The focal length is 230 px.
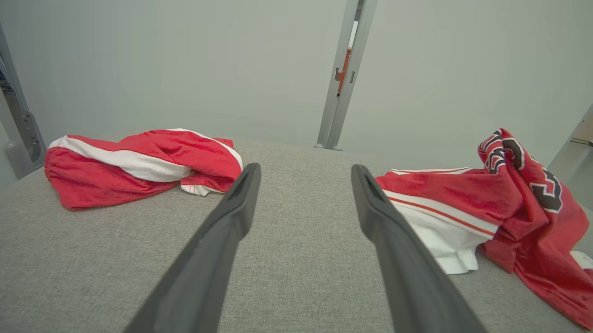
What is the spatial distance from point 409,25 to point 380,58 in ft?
0.376

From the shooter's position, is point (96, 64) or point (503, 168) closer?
point (503, 168)

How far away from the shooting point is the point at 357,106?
74.8cm

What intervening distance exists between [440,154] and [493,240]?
0.689 metres

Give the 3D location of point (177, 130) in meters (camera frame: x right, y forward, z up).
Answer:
(-0.190, 0.361, 0.046)

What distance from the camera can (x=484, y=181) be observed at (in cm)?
23.5

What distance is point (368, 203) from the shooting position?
3.19 inches

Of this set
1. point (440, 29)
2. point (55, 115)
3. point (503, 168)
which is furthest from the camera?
point (55, 115)

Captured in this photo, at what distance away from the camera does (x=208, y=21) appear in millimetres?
615

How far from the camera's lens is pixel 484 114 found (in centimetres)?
78.1

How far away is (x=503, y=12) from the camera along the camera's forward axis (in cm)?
62.3

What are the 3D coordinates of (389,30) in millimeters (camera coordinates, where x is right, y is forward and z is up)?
(270, 641, 370)

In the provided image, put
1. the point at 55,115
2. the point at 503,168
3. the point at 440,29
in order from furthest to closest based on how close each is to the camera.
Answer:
the point at 55,115 → the point at 440,29 → the point at 503,168

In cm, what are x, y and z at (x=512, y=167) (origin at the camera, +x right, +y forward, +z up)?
(24.6, 24.8, -0.9)

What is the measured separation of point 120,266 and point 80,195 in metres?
0.109

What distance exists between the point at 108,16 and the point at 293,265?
806 millimetres

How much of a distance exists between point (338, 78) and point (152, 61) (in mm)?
562

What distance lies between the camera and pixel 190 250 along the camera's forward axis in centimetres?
6.3

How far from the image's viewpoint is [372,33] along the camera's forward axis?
64.4cm

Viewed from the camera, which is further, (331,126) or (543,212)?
(331,126)

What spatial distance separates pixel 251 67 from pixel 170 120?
328mm

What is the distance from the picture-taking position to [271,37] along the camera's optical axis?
0.641 metres

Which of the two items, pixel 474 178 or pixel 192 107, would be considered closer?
pixel 474 178
